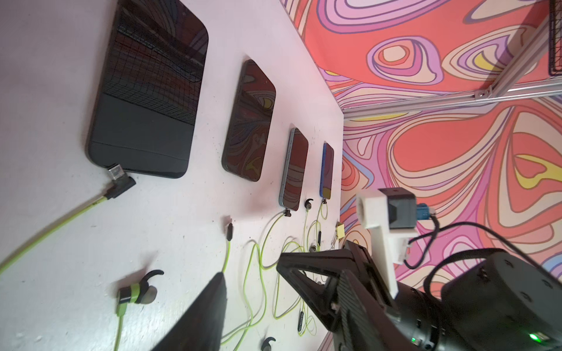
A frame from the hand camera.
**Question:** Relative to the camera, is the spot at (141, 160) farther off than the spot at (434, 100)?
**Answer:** no

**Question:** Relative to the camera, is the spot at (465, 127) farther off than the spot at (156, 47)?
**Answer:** yes

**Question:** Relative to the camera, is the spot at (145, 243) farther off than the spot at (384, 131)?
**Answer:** no

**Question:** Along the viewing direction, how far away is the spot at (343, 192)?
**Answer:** The camera sees the spot at (343, 192) at a depth of 0.794 meters.

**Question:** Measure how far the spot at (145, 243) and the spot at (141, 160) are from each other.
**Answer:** As the crow flies, the spot at (145, 243) to the spot at (141, 160) is 0.065 meters.

